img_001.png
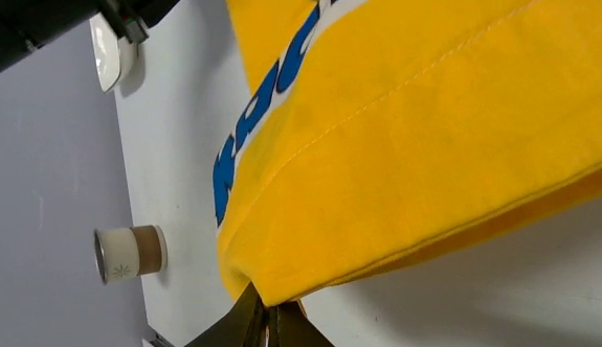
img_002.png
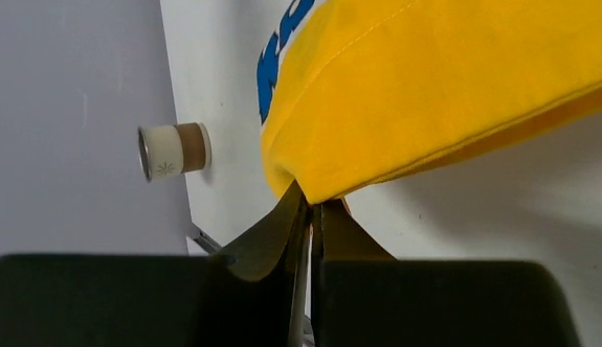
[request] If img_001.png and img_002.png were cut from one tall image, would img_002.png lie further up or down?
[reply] Down.
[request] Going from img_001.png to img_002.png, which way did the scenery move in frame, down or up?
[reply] Up.
